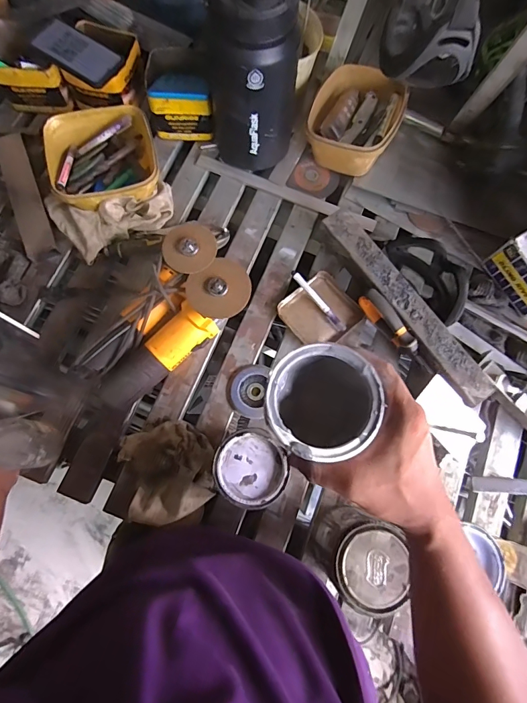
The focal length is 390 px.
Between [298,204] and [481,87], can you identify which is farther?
[298,204]

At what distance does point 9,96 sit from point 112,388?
640mm

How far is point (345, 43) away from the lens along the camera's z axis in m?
0.728

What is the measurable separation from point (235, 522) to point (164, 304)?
354 millimetres

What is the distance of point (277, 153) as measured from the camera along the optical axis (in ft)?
2.386

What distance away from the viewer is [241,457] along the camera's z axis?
52.2 centimetres

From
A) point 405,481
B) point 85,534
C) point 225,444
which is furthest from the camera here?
point 85,534

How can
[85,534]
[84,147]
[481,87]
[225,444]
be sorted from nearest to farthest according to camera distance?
[225,444], [481,87], [84,147], [85,534]

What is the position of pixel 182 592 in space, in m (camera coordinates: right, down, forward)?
(-0.070, 0.209, 0.339)

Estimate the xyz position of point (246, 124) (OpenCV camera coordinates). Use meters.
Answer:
(-0.028, -0.368, 0.634)

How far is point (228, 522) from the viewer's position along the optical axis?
1.952 ft

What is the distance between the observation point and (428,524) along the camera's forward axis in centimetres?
32.6

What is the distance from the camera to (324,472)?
1.121ft

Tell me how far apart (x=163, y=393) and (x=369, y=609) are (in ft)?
1.355

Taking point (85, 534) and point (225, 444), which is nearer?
point (225, 444)

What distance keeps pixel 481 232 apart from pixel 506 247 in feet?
0.240

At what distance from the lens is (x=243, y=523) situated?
596mm

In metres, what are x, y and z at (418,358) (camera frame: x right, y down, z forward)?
(0.255, 0.012, 0.644)

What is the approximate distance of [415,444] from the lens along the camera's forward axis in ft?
1.079

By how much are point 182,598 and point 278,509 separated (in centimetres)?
28.3

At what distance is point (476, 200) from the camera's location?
72.0 centimetres

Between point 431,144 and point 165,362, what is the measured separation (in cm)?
65.8

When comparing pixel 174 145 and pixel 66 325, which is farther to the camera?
pixel 174 145
